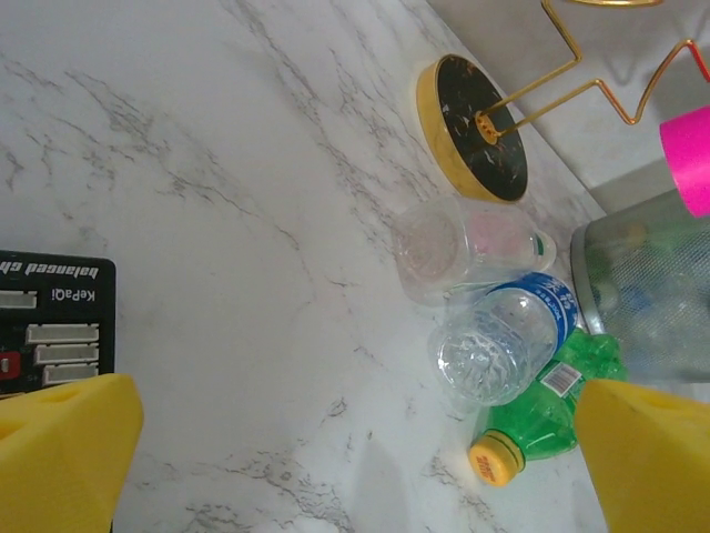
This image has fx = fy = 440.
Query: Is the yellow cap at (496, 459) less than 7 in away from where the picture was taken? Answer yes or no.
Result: No
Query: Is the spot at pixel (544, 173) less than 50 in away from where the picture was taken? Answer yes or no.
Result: Yes
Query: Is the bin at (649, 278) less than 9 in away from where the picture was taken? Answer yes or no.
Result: No
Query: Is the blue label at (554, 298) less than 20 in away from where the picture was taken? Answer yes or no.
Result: Yes
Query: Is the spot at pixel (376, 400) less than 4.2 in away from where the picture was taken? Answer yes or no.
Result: No
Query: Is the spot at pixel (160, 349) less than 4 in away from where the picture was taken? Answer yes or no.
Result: No
